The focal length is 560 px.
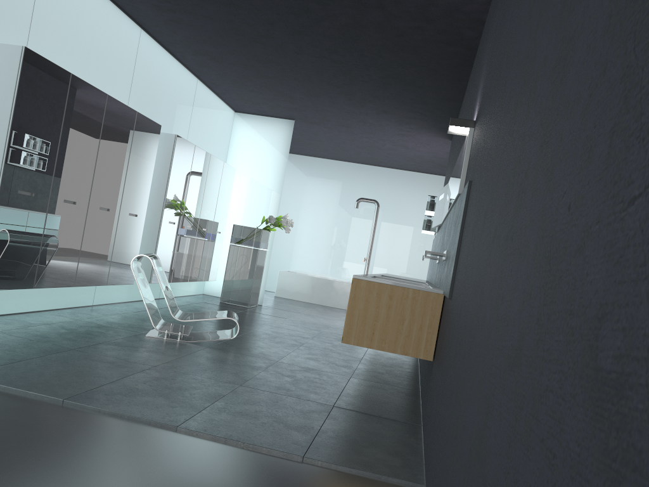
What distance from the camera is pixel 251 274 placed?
1049 cm

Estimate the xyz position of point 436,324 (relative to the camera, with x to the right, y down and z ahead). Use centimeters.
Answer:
(88, 54, 440)

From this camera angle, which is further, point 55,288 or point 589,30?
point 55,288

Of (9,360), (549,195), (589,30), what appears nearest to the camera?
(589,30)

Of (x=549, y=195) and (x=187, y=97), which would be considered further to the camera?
(x=187, y=97)

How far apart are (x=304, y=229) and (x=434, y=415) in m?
11.8

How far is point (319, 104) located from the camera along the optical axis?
9798 millimetres

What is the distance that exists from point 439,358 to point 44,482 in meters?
2.47

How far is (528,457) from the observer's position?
1.06 m

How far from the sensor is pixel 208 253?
33.7ft

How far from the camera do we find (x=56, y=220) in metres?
5.85

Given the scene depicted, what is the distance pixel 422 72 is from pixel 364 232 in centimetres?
767

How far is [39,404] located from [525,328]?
3.22 meters

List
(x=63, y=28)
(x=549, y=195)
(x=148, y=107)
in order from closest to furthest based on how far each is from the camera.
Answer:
(x=549, y=195), (x=63, y=28), (x=148, y=107)

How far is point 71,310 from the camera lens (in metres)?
6.91

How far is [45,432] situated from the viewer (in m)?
3.06

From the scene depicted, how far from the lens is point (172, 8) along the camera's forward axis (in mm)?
6705

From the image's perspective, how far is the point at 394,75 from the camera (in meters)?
7.68

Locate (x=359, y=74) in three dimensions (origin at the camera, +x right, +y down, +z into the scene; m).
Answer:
(0.49, -2.54, 7.88)

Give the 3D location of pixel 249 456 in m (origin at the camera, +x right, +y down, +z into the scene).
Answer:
(-0.43, 1.15, 3.24)

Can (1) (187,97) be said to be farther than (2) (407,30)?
Yes

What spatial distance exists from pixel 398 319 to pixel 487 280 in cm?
238

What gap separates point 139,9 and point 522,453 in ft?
23.8
